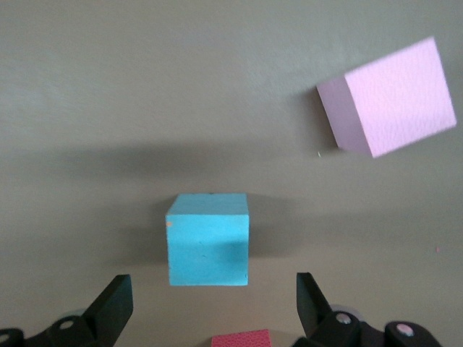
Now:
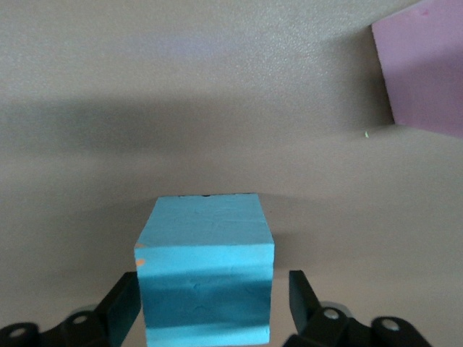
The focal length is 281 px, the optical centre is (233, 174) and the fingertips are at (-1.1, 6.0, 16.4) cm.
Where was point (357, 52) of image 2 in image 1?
[309, 102]
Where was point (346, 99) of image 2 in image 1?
[304, 132]
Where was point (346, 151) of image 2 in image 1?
[306, 165]
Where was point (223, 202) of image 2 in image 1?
[221, 197]
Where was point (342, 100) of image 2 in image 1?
[301, 132]
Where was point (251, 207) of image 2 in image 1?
[239, 199]
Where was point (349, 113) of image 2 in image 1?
[306, 141]
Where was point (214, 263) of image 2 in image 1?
[213, 227]
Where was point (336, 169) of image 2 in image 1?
[299, 178]
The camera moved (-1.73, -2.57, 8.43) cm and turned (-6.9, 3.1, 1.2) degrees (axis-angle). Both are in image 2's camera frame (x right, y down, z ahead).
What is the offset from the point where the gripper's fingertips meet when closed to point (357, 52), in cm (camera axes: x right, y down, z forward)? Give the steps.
Same point in image 1: (309, 102)
Lens distortion: small
Corrected for the turn = (309, 102) rotated by (6.9, -3.1, -1.2) degrees = (294, 64)
Shift in x = 294 − 357 = -63 px
Pixels from centre = 294 − 233 = 61 px
Depth = (focal length × move right − pixels from centre × move ahead) ÷ shift = (281 × (-1.73) − 61 × 8.43) ÷ (-63) = (-486.13 − 514.23) ÷ (-63) = -1000.36 ÷ (-63) = 15.9 cm
Right of the camera = (x − centre x) × depth ÷ focal length = (357 − 233) × 15.9 ÷ 281 = 7.0 cm
Down from the camera = (y − centre y) × depth ÷ focal length = (52 − 174) × 15.9 ÷ 281 = -6.9 cm
From the fingertips = (right, down, depth) − fingertips = (7.0, -6.9, 15.9) − (-1.1, 6.0, 16.4) = (8.1, -12.9, -0.5) cm
Between the fingers? no
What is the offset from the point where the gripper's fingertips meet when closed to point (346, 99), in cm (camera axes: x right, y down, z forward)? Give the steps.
Same point in image 1: (304, 132)
Lens distortion: small
Corrected for the turn = (304, 132) rotated by (6.9, -3.1, -1.2) degrees = (288, 96)
Shift in x = 288 − 346 = -58 px
Pixels from centre = 288 − 233 = 55 px
Depth = (focal length × move right − pixels from centre × move ahead) ÷ shift = (281 × (-1.73) − 55 × 8.43) ÷ (-58) = (-486.13 − 463.65) ÷ (-58) = -949.78 ÷ (-58) = 16.4 cm
Right of the camera = (x − centre x) × depth ÷ focal length = (346 − 233) × 16.4 ÷ 281 = 6.6 cm
Down from the camera = (y − centre y) × depth ÷ focal length = (99 − 174) × 16.4 ÷ 281 = -4.4 cm
From the fingertips = (right, down, depth) − fingertips = (6.6, -4.4, 16.4) − (-1.1, 6.0, 16.4) = (7.7, -10.4, 0.0) cm
Between the fingers? no
